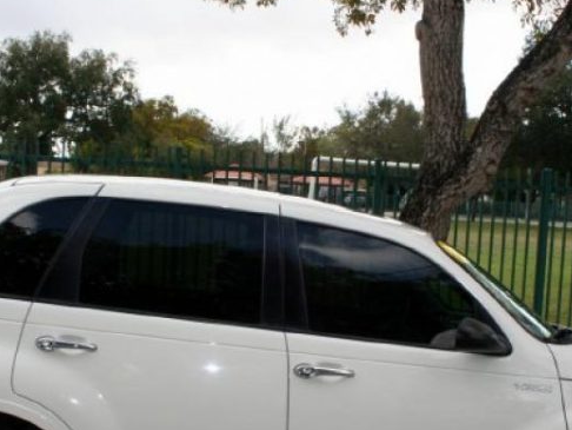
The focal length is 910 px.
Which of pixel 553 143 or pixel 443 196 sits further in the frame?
pixel 553 143

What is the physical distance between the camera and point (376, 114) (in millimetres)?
63863

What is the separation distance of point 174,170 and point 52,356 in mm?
5847

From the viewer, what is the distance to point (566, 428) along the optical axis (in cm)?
397

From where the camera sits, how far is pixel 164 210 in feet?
13.7

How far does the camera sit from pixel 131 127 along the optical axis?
51881 mm

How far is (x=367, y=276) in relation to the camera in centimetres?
412

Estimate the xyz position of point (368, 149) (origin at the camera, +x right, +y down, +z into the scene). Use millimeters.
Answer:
(5560, -4388, 61480)

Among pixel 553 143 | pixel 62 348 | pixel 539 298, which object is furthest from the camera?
pixel 553 143

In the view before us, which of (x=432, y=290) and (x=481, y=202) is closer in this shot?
(x=432, y=290)

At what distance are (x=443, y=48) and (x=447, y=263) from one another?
400 cm

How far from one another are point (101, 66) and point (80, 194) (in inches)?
1914

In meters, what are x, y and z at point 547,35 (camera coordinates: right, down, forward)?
(2.25, -1.53, 7.93)

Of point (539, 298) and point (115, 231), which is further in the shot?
point (539, 298)

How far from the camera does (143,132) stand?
54.6 m

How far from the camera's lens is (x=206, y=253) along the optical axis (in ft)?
13.5

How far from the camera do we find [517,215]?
10.1 metres

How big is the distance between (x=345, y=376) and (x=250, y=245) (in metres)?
0.74

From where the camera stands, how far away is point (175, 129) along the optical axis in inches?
2561

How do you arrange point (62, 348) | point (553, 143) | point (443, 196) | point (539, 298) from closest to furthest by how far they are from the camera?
point (62, 348) < point (443, 196) < point (539, 298) < point (553, 143)

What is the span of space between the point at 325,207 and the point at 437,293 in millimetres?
657

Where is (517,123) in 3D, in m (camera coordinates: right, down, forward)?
(1.94, -0.77, 7.69)

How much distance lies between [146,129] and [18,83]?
9456mm
